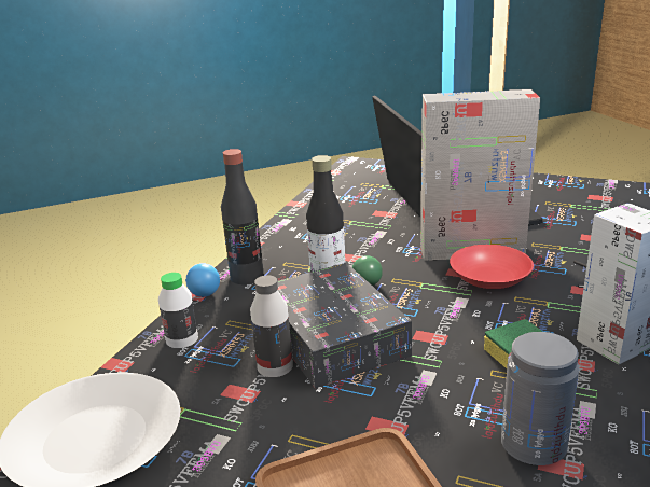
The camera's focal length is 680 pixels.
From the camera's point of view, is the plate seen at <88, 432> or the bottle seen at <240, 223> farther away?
bottle
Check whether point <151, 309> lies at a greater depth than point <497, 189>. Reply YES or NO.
YES
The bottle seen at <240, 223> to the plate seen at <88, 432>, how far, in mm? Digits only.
420
